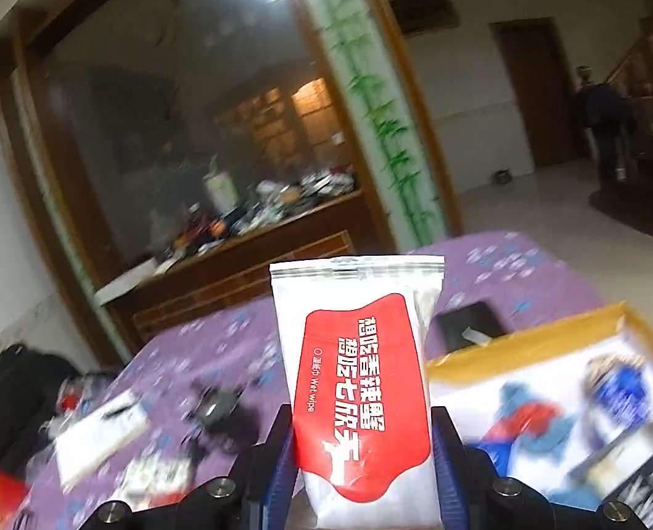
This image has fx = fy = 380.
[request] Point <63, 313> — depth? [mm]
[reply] 1635
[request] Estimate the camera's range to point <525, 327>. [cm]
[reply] 37.2
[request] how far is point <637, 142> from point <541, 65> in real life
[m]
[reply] 2.056
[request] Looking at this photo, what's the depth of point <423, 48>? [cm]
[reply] 385.2
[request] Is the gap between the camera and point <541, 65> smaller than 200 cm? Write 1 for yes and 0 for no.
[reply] 0
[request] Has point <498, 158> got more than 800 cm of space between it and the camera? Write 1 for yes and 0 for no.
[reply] 0
